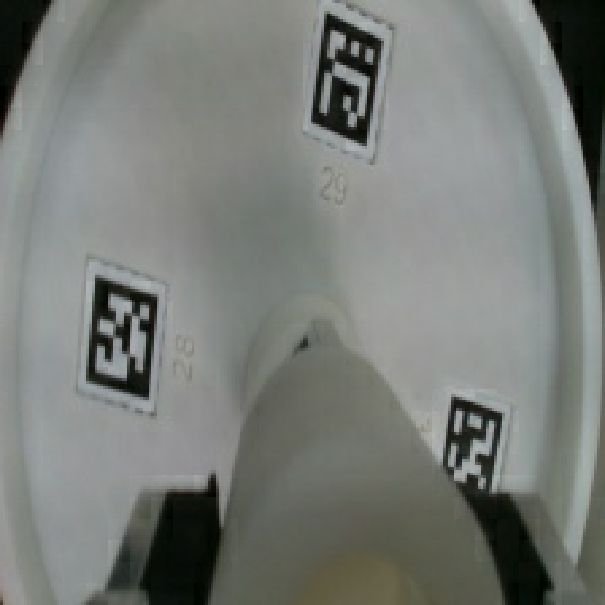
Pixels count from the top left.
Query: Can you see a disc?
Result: Yes.
